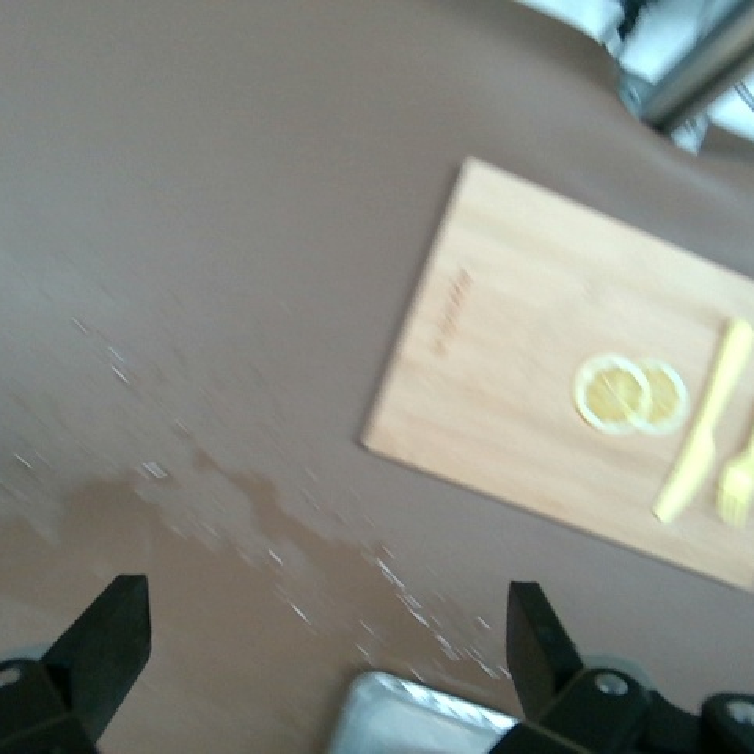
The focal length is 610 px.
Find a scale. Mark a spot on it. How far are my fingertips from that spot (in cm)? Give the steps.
Where the fingertips would meet: at (329, 613), depth ≈ 16.4 cm
Scale: at (426, 724), depth ≈ 41.1 cm
Ahead = object depth − fingertip depth = 41.1 − 16.4 = 24.7 cm
Right of the fingertips ≈ 5.0 cm
Down from the fingertips ≈ 17.0 cm
Total distance = √(ahead² + right² + down²) = √(24.7² + 5.0² + 17.0²) = 30.4 cm
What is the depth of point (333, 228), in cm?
47.2
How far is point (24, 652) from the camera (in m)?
0.42
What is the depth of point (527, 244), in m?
0.48
